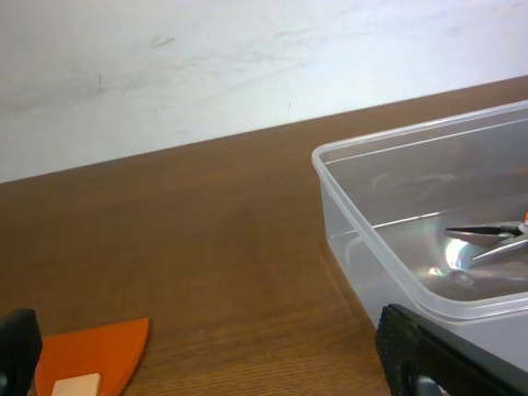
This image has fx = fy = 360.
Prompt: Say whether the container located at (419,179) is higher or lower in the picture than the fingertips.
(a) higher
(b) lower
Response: (a) higher

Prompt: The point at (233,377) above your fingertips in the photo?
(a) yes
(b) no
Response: (b) no

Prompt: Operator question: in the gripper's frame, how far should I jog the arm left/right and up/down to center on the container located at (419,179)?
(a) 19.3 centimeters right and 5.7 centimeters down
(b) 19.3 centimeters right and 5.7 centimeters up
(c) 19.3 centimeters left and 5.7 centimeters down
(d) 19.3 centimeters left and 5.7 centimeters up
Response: (a) 19.3 centimeters right and 5.7 centimeters down

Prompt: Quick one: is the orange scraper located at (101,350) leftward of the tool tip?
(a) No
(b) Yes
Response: (b) Yes

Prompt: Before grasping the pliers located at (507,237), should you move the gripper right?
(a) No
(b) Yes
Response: (b) Yes

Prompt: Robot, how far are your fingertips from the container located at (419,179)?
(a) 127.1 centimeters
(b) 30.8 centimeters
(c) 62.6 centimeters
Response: (b) 30.8 centimeters

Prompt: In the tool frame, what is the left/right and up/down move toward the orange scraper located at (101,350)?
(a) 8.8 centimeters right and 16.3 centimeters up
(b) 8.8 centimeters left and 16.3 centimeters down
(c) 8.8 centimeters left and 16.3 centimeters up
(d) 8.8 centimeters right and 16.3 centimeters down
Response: (b) 8.8 centimeters left and 16.3 centimeters down

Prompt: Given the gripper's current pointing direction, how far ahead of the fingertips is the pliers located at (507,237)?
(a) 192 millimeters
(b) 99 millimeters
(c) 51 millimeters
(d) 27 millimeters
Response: (a) 192 millimeters

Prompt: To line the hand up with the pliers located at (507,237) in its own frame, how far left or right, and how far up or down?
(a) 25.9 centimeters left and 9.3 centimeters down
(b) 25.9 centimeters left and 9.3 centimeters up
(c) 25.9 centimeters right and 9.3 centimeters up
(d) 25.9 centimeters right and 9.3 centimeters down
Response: (d) 25.9 centimeters right and 9.3 centimeters down

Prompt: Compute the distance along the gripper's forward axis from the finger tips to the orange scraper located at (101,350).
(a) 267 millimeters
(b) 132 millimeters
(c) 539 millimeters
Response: (b) 132 millimeters

